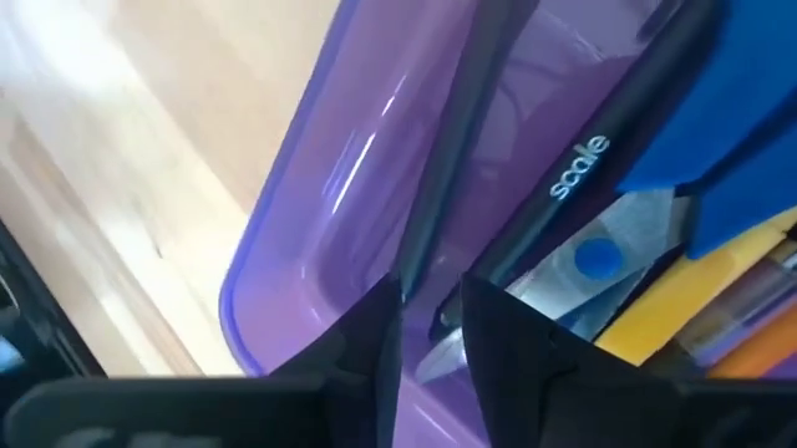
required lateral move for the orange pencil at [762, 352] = right
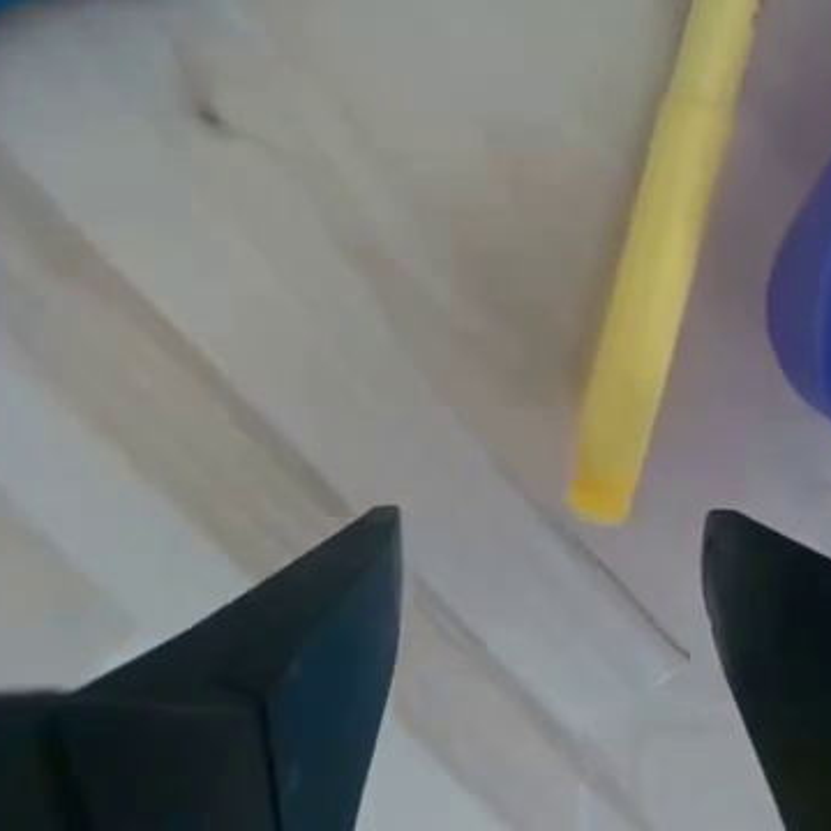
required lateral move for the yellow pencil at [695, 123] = right
